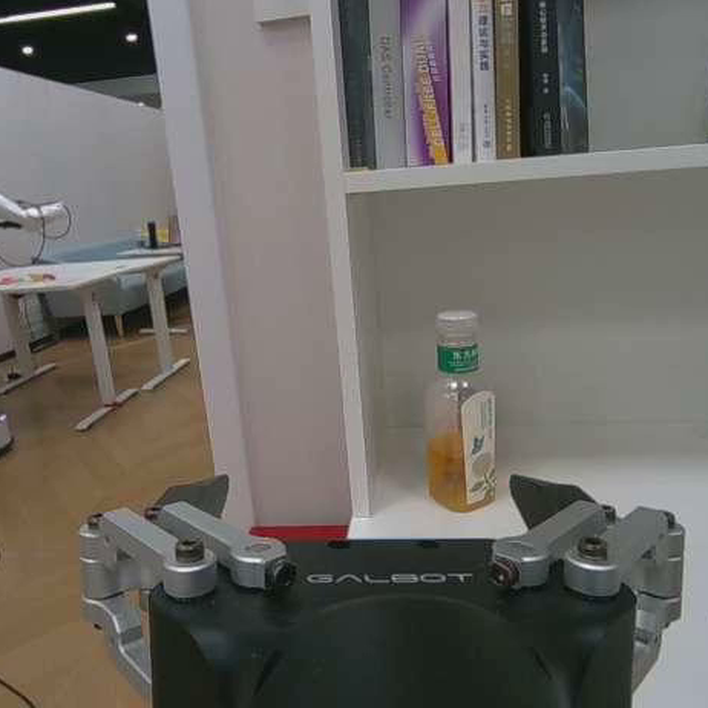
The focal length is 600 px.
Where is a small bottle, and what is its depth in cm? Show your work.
Pixel: (457, 402)
Opposite edges: (458, 311), (462, 510)
Span in the image = sqrt((462 - 458)**2 + (510 - 311)**2) = 199 px
Actual span ~ 20.0 cm
Distance from the camera = focal length * actual span / span in the image = 600 * 20.0 / 199 = 60.3 cm
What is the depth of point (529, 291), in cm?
75.5
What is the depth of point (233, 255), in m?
0.802
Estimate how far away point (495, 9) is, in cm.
50.8
